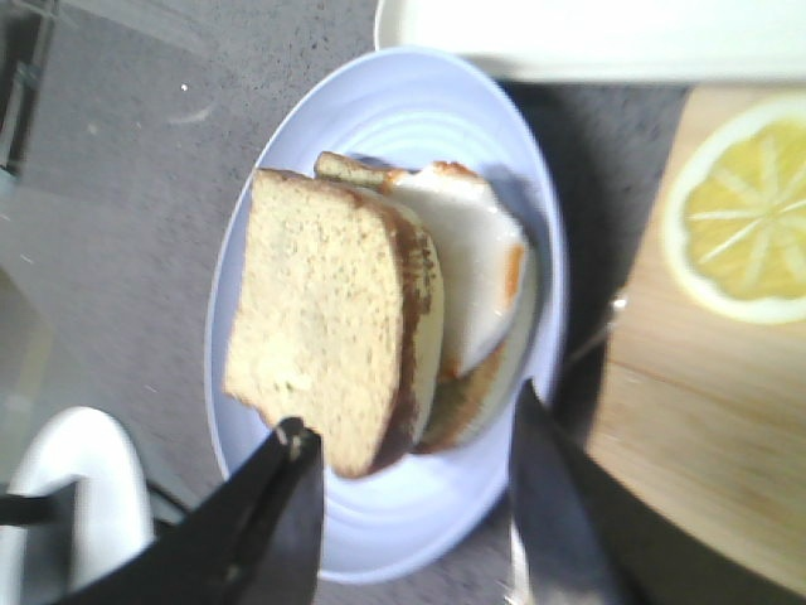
Sideways direction for the bread @ (336, 337) to reach alignment with the gripper, in image terms: right.
Vertical direction in the photo, the bread @ (336, 337) to the plate @ (409, 107): up.
